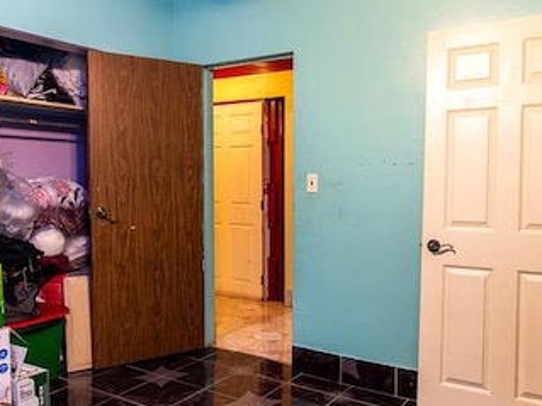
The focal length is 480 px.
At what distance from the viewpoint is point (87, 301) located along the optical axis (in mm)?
3252

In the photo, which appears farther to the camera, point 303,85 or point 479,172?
point 303,85

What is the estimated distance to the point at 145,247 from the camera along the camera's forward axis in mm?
3397

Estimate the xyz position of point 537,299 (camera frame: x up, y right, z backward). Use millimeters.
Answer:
(-471, 1300, -2285)

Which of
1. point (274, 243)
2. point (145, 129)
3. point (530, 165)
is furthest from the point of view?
point (274, 243)

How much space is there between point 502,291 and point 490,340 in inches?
10.3

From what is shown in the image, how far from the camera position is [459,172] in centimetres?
248

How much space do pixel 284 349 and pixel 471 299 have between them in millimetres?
1623

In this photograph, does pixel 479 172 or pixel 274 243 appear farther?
pixel 274 243

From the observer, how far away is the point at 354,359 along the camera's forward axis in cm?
299

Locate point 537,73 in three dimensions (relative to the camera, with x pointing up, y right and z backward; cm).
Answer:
(62, 129, -229)

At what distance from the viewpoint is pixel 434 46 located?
2540mm

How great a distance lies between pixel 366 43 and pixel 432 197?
1023 mm

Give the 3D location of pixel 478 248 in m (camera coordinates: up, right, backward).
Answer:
(-0.24, 1.07, -2.43)

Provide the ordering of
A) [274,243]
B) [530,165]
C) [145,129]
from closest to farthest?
[530,165] < [145,129] < [274,243]

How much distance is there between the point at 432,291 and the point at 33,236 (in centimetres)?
249

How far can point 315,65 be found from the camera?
307cm

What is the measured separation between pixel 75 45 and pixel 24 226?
47.1 inches

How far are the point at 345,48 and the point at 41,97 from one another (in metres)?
1.94

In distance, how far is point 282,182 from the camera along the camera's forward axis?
5.06 m

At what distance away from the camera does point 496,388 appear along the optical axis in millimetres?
2370

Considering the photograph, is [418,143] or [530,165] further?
[418,143]

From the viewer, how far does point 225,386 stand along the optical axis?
2958 mm
